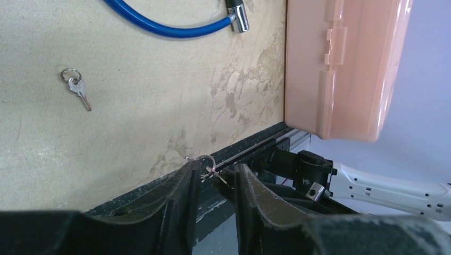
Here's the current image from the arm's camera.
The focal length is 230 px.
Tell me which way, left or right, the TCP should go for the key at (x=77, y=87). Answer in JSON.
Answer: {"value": "left"}
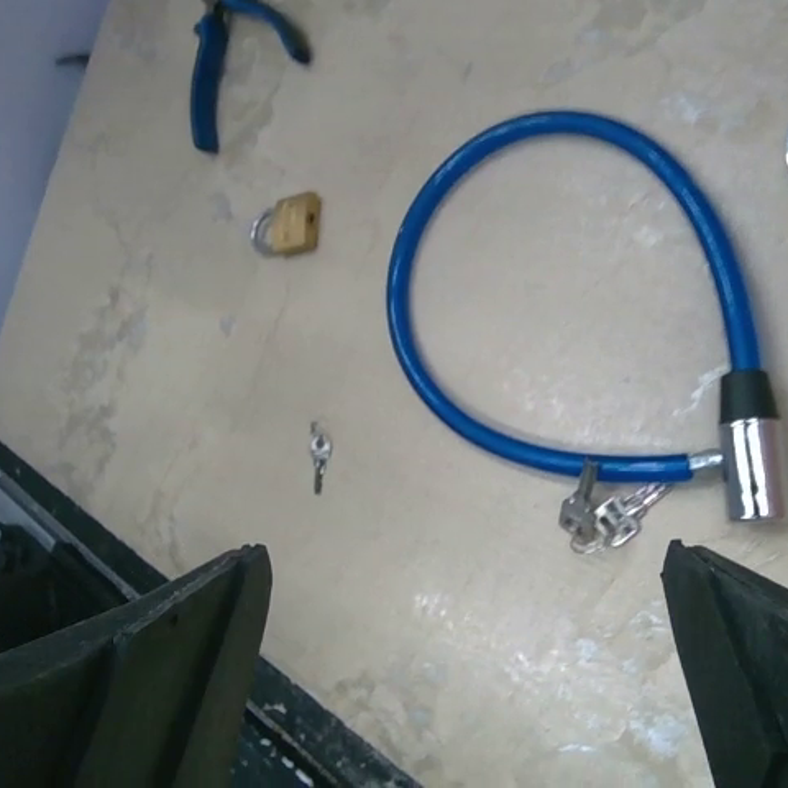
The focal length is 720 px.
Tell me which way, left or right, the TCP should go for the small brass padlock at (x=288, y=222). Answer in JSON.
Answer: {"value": "left"}
